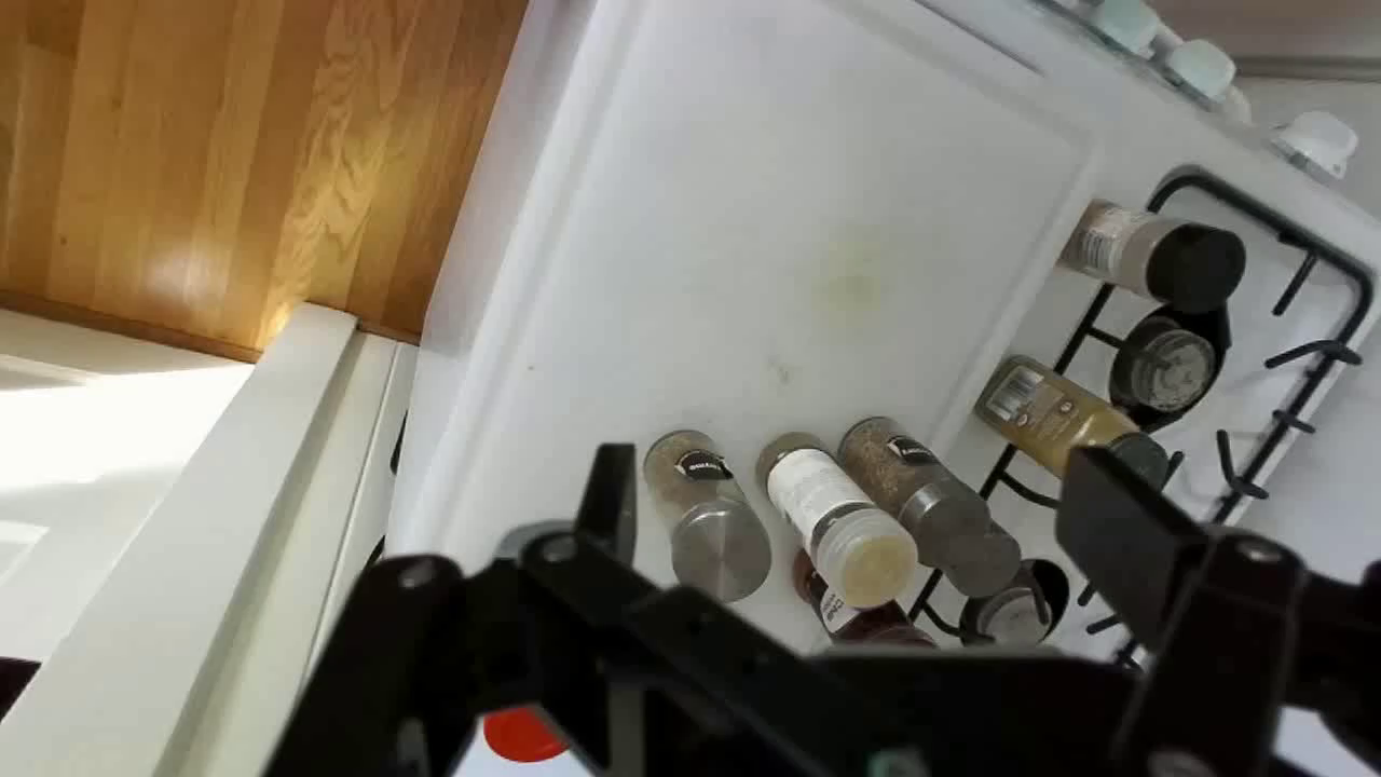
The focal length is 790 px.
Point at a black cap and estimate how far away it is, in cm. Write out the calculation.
Position in the image: (1195, 266)
Edges: (1151, 253), (1239, 282)
Size in the image = √((1239 − 1151)² + (282 − 253)²) = 93 px
Actual size ≈ 4.7 cm
Depth = focal length × actual size ÷ size in the image = 790 × 4.7 ÷ 93 = 39.9 cm
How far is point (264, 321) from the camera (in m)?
1.291
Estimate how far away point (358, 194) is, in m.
1.247
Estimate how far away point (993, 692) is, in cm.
9.0
